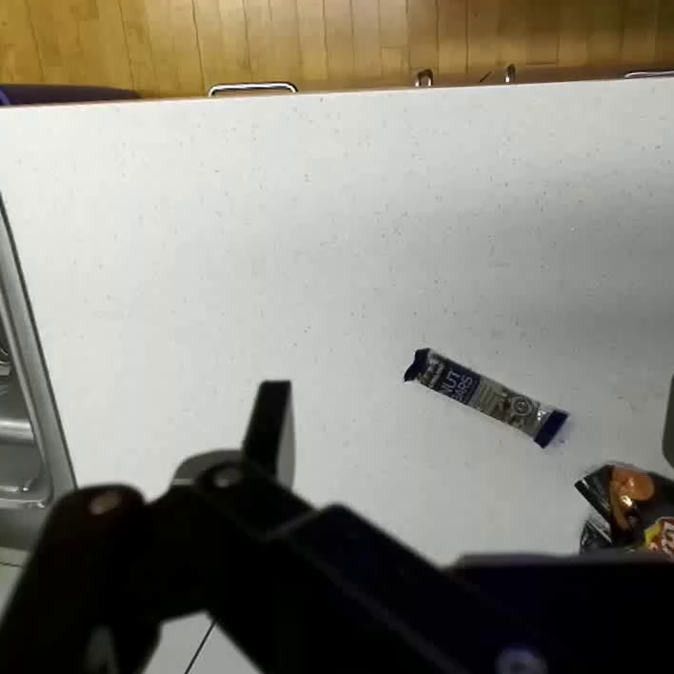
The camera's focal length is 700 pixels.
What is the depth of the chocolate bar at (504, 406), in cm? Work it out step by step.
Actual span ≈ 16.6 cm
Edge pixels: (411, 363), (558, 432)
Span in pixels = sqrt((558 - 411)^2 + (432 - 363)^2) = 162 px
Distance = focal length * actual span / span in pixels = 700 * 16.6 / 162 = 71.7 cm
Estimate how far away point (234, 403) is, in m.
0.802
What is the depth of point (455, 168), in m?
0.639
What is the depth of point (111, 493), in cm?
11.0
